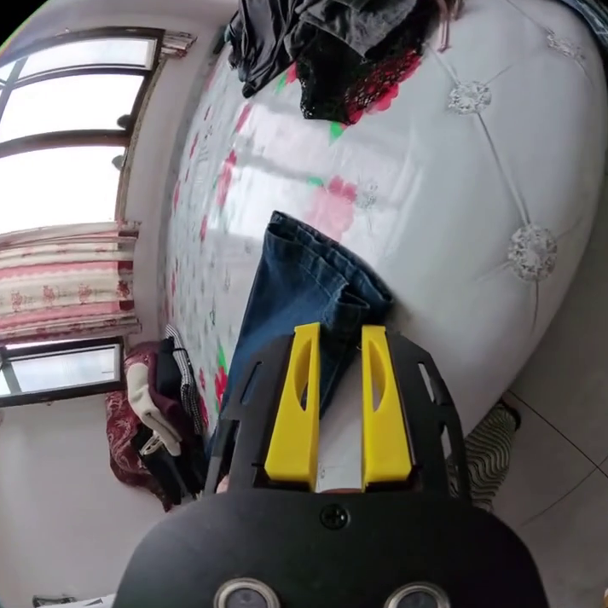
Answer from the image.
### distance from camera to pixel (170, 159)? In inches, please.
About 56.0in.

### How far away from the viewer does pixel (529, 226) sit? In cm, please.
About 9.5cm.

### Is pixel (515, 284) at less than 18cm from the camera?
Yep.

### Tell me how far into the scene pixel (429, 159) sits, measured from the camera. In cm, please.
About 14.3cm.

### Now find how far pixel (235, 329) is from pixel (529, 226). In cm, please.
About 43.7cm.

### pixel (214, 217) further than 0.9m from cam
Nope.

